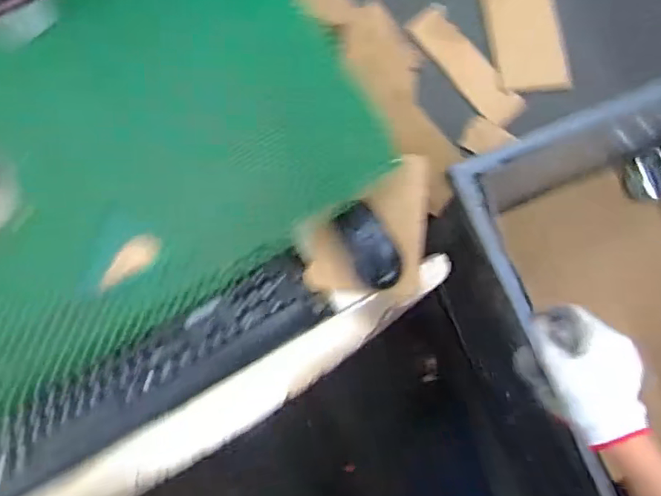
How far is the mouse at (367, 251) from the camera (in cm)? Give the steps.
Opposite edges: (348, 205), (389, 288)
Physical size ≈ 11.2 cm
Size in pixels = √((389 − 348)² + (288 − 205)²) = 93 px
Focal length ≈ 530 px
Depth = focal length × physical size ÷ size in pixels = 530 × 11.2 ÷ 93 = 63.8 cm
